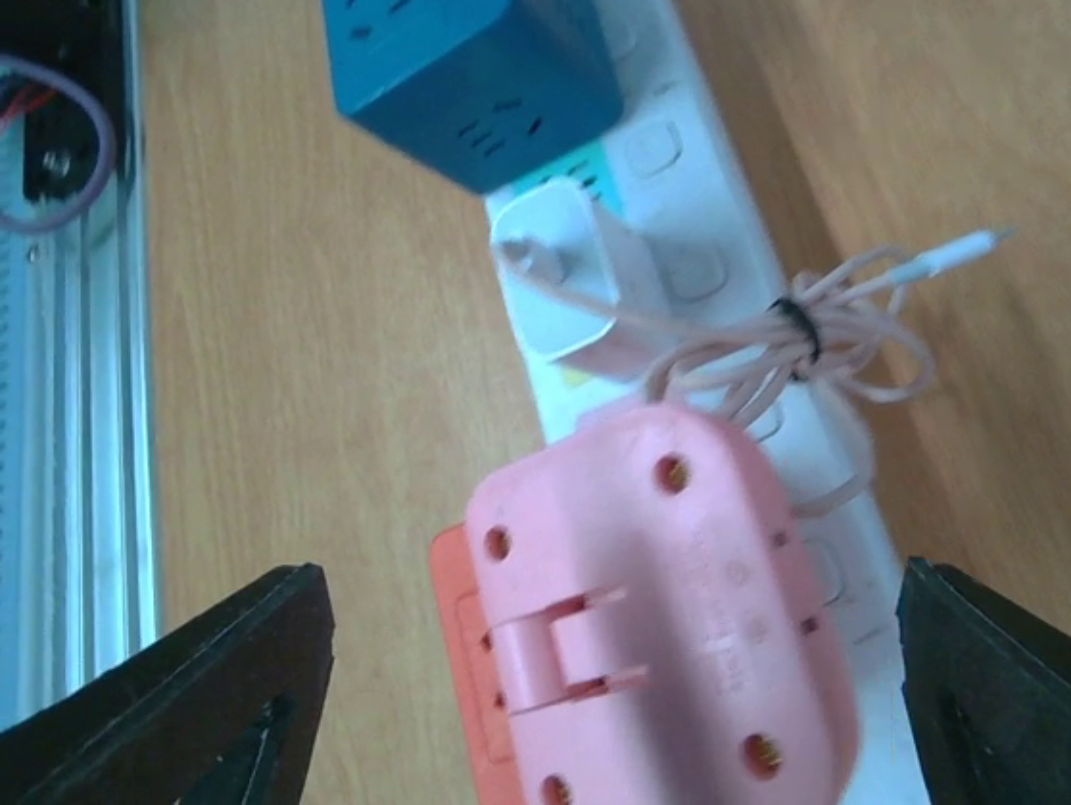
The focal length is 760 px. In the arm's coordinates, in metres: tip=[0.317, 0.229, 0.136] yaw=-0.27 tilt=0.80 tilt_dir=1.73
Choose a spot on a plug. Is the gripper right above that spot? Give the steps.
Plug: at (471, 60)
Spot straight below the gripper: (666, 596)
Gap right in the image ≈ -0.058 m
Gap up in the image ≈ 0.123 m
Image right, in the arm's axes = (cos(yaw), sin(yaw)) = (cos(-0.27), sin(-0.27)) = (0.964, -0.267)
Image up, in the arm's axes = (-sin(yaw), cos(yaw)) = (0.267, 0.964)
Move = gap right · image right + gap up · image up = -0.058 · (0.964, -0.267) + 0.123 · (0.267, 0.964) = (-0.023, 0.134) m
Goal = tip + move = (0.317, 0.229) + (-0.023, 0.134) = (0.294, 0.363) m
Length of the move = √((-0.023)² + 0.134²) = 0.136 m
Lined up (within 0.02 m)? 0.136 ≥ 0.02, so no
